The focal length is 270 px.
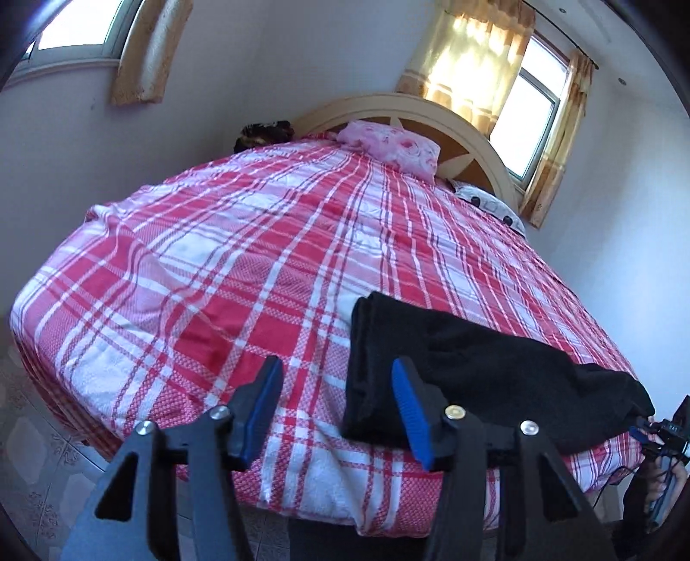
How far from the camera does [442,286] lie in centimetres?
34.2

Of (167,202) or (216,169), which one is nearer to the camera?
(167,202)

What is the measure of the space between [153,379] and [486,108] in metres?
2.130

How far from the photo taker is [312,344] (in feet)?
0.618

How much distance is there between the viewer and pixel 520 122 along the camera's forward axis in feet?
4.358

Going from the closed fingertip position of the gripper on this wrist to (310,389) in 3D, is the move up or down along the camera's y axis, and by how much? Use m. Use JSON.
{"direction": "down", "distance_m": 0.025}

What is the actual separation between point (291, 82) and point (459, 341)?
194.4 centimetres

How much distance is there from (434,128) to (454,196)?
57.0cm

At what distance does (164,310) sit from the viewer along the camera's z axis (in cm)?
14.4

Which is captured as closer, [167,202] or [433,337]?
[433,337]

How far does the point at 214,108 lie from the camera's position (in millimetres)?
1200

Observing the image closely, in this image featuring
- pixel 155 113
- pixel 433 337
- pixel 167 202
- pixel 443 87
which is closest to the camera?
pixel 433 337

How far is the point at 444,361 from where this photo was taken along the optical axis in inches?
7.66

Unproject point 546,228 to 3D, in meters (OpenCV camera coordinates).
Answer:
(1.814, -0.573, 1.696)

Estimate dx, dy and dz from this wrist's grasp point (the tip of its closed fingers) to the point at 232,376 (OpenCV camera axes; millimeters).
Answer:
(-63, 15, 16)

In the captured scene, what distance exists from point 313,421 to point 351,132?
1.388 m

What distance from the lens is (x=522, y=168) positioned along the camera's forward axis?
156.8 centimetres

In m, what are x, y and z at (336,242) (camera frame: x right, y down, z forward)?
(-0.001, -0.064, 0.320)

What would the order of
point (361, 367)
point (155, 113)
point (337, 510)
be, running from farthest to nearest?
point (155, 113) → point (361, 367) → point (337, 510)

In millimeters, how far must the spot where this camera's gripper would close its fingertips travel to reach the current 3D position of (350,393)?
38

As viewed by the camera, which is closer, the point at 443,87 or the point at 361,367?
the point at 361,367

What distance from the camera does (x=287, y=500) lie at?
0.104 metres

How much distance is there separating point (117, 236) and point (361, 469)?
0.266 metres

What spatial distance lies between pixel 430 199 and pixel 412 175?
1.333 feet

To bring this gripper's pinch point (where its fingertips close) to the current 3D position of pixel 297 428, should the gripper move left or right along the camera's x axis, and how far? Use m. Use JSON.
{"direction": "left", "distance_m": 0.022}

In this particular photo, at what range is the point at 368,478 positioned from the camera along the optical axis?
0.410ft

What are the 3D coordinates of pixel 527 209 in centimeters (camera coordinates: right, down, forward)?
(149.9, -67.2, 160.2)
